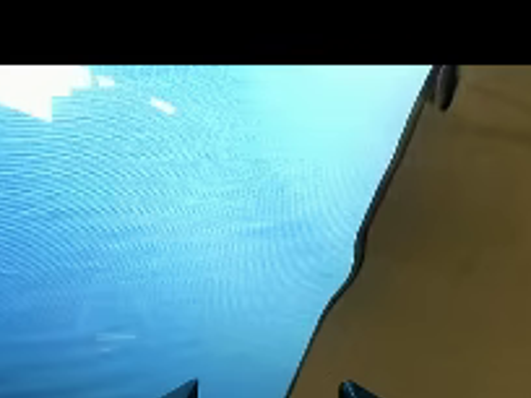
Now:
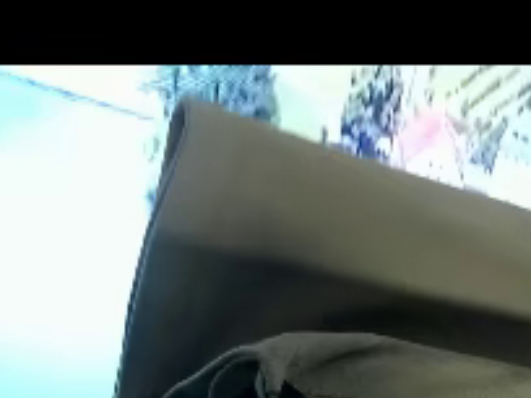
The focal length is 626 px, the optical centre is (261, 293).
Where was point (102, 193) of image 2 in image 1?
out of view
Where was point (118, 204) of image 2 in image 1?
out of view
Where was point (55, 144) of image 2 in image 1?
out of view
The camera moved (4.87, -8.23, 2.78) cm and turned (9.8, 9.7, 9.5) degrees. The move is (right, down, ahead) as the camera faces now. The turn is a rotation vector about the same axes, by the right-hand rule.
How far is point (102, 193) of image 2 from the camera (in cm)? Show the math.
In image 1: out of view, so can't triangulate
Estimated depth ~ 22.3 cm
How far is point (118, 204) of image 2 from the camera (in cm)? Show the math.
In image 1: out of view, so can't triangulate
Estimated depth ~ 22.7 cm
